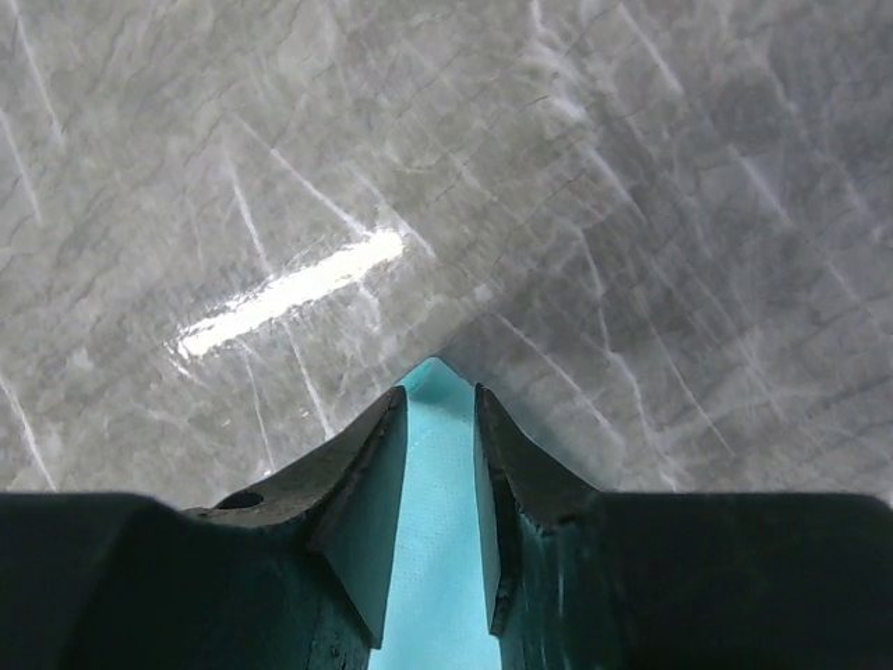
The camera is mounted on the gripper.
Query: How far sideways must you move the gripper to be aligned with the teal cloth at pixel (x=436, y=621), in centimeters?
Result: Left: 0.2 cm.
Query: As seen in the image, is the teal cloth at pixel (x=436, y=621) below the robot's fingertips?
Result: Yes.
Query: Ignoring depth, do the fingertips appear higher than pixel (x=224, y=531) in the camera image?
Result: Yes.
